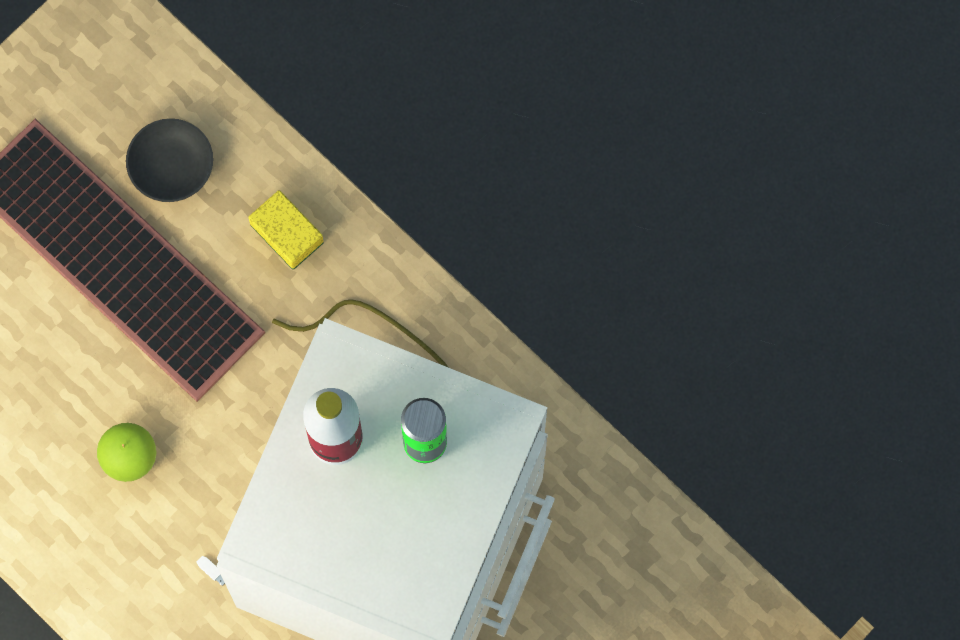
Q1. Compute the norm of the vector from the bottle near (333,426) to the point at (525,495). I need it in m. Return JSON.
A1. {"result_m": 0.33}

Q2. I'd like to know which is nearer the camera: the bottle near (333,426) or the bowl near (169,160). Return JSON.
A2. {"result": "bottle"}

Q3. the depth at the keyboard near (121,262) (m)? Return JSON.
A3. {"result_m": 4.11}

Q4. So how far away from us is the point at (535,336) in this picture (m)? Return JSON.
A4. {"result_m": 5.01}

